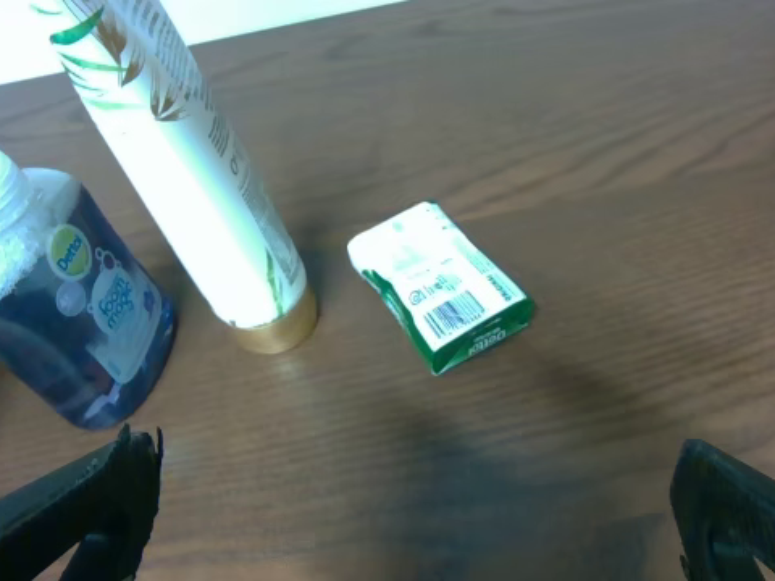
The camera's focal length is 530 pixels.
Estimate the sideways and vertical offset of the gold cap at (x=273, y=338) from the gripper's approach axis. 70 mm to the left, 58 mm down.
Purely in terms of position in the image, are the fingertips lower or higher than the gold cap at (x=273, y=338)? Lower.
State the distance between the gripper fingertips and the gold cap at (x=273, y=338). Approximately 178 mm.
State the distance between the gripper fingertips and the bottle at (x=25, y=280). Approximately 183 mm.
